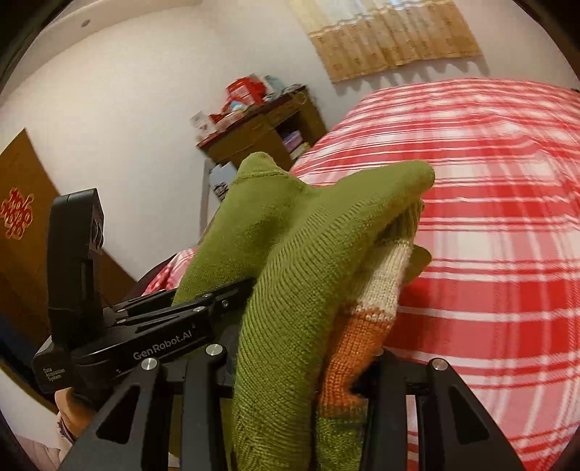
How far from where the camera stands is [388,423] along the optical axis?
0.042m

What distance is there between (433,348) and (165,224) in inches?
70.36

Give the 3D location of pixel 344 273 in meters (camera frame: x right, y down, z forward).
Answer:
(0.017, 0.008, 0.071)

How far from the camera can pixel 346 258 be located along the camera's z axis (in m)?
0.072

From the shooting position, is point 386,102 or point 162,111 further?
point 162,111

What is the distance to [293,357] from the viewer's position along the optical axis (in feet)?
0.203

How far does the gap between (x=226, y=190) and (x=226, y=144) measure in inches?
16.30

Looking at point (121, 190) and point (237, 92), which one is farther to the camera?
point (237, 92)

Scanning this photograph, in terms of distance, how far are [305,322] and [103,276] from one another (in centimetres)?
180.1

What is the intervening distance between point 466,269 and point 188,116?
7.056ft

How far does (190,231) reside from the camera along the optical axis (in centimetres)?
170.1

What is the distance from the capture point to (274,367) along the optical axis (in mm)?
61

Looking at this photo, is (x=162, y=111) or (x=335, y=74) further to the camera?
(x=335, y=74)

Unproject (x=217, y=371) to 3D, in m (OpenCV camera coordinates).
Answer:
(-0.027, 0.045, 0.069)

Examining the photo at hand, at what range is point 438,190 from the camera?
253mm

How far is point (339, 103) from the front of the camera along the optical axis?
1.952 metres

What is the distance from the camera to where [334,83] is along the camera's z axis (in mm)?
1791
